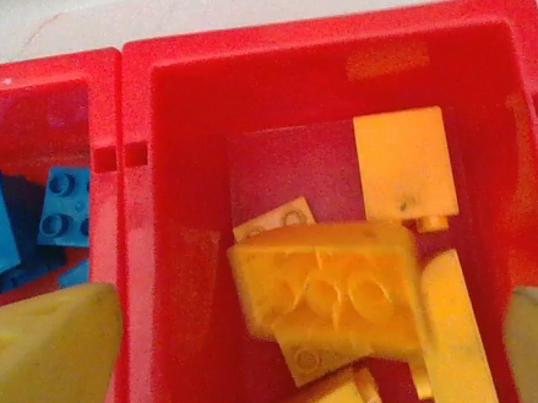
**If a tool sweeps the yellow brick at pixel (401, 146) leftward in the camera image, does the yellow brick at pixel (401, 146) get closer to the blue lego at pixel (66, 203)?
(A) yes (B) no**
(A) yes

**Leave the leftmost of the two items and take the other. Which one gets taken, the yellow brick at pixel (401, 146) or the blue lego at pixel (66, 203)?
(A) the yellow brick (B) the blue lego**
(A) the yellow brick

